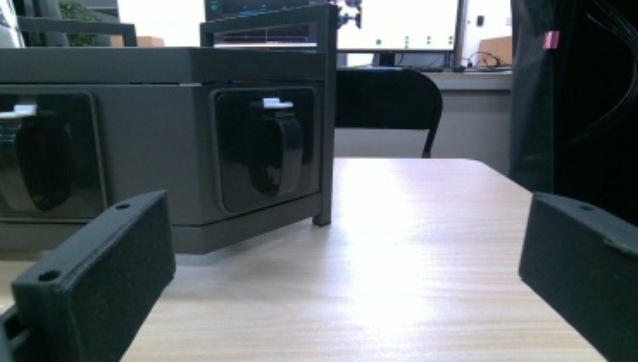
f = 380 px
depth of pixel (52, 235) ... 223 millimeters
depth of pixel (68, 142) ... 204 millimeters
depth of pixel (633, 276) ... 69 millimeters
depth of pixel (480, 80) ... 1511 millimeters
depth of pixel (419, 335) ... 174 millimeters
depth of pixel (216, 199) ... 211 millimeters
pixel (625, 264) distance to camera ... 71 millimeters
